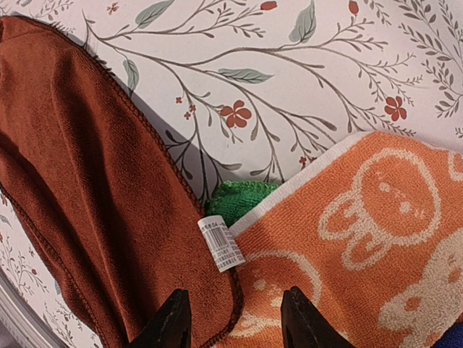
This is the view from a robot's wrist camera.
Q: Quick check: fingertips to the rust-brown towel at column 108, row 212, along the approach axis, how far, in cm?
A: 6.0 cm more.
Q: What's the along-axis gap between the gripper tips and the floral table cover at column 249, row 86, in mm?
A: Looks like 72 mm.
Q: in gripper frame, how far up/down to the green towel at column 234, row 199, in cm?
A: You'd move 2.1 cm up.
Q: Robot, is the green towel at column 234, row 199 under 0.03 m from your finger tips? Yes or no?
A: No.
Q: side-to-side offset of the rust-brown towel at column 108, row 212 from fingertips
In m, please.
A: 0.082 m to the left.
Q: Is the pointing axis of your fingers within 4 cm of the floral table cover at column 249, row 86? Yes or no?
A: No.
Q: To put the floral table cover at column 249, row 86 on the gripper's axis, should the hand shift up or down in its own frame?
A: Move up.
